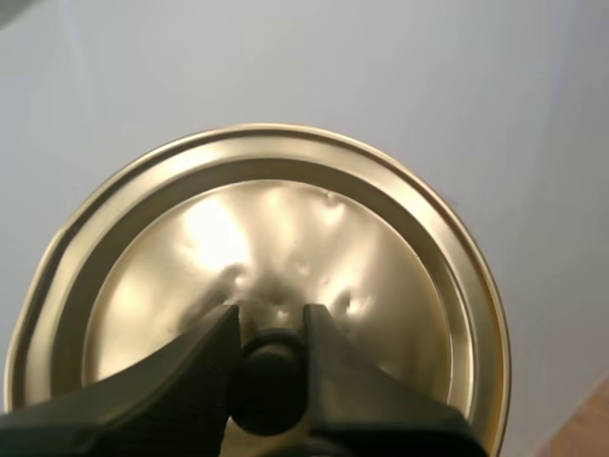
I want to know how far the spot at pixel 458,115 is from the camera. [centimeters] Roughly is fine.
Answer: 40 centimeters or so.
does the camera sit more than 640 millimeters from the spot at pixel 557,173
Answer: nope
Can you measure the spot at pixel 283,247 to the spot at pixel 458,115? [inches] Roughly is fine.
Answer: 13 inches or so.
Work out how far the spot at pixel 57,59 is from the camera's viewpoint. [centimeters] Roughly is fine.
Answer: Roughly 39 centimeters.
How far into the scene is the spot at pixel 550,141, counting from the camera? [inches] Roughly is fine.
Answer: Close to 18 inches.
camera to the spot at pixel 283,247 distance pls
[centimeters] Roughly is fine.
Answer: I'd say 14 centimeters.
